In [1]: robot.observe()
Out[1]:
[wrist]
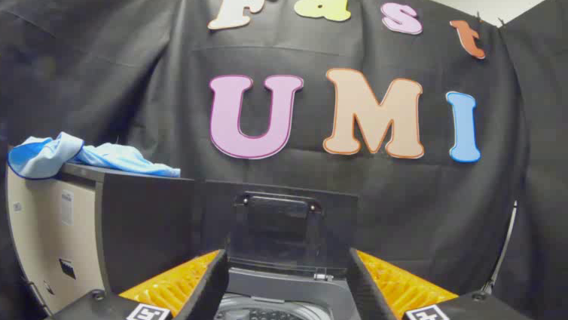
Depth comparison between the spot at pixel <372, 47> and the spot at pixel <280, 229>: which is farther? spot at pixel <372, 47>
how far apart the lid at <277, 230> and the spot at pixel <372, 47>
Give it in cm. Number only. 74.7
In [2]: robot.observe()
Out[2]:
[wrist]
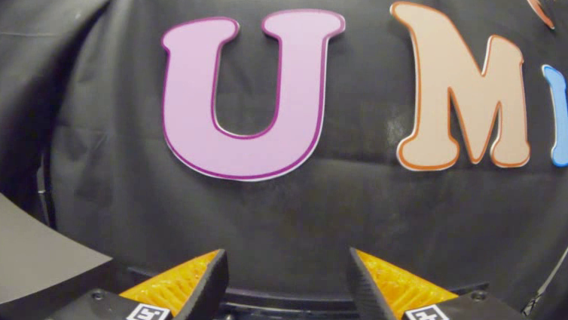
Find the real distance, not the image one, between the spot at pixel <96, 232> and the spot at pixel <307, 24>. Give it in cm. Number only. 64.3
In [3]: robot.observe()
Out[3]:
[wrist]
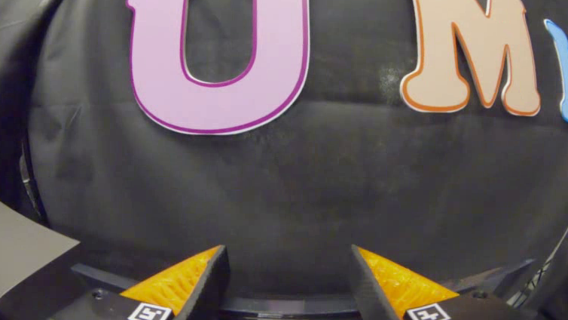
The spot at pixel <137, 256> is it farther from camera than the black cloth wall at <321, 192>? Yes
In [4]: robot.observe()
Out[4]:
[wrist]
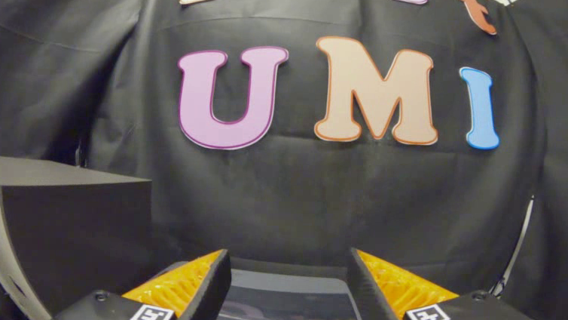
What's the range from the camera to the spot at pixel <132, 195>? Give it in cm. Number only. 35.3
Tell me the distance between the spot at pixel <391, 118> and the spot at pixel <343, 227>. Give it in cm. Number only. 32.1
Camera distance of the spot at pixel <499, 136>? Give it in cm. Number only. 53.9
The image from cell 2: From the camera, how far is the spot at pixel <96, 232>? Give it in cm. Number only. 42.5
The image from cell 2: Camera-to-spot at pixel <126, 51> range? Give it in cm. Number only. 39.3
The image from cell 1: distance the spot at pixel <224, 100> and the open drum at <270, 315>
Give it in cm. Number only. 71.1
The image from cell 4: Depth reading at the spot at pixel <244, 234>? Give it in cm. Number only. 58.5
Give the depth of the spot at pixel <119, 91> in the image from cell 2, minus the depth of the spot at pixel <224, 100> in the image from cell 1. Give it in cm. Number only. -36.3
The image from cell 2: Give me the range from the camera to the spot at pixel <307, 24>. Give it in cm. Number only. 31.1
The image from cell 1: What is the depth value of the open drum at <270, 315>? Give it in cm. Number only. 44.0
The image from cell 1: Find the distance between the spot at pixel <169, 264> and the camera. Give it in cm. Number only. 43.2
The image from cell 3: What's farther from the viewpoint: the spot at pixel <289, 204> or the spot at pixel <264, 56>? spot at pixel <289, 204>
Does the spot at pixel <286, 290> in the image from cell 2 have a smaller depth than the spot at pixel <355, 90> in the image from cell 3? No
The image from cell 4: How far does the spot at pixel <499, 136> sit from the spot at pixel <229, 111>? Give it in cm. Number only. 80.0
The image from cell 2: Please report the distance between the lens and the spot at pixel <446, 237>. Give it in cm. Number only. 32.4
